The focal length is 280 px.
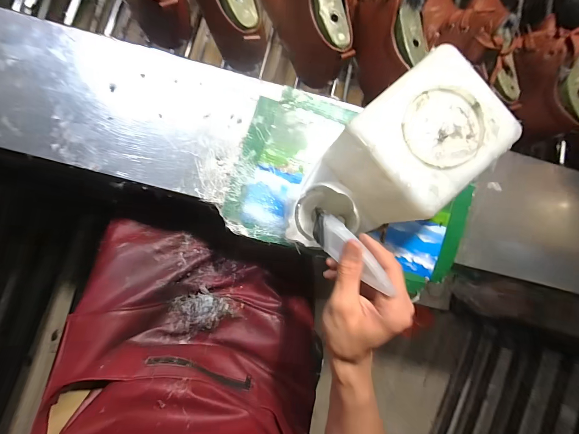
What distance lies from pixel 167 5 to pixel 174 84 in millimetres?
98

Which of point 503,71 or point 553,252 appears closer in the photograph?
point 503,71

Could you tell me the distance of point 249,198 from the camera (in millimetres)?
415

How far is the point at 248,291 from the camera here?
51.7cm

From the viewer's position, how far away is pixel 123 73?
1.406ft

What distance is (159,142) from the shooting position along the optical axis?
0.425 m

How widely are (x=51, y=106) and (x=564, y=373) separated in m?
1.397

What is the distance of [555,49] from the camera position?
403 mm

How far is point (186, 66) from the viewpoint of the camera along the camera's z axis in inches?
17.15

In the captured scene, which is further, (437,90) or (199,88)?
(199,88)

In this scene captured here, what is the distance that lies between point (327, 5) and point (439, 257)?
1.341ft

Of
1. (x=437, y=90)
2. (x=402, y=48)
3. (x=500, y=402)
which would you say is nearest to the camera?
(x=437, y=90)

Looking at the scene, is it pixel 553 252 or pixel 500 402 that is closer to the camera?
pixel 553 252

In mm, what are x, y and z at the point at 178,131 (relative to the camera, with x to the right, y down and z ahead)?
(-172, -133, 430)

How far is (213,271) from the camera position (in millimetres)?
525

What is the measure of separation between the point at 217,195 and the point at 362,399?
32.0 centimetres

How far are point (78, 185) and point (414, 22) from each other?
0.996 metres

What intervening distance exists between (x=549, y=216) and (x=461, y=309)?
0.455 meters

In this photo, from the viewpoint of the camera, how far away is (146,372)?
0.366 metres

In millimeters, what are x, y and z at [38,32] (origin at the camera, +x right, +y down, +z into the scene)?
(-378, -279, 416)

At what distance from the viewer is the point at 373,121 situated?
27.7 centimetres

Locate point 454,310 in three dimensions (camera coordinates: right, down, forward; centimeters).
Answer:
(67.2, 38.0, 113.7)

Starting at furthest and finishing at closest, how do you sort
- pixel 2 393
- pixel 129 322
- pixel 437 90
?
1. pixel 2 393
2. pixel 129 322
3. pixel 437 90
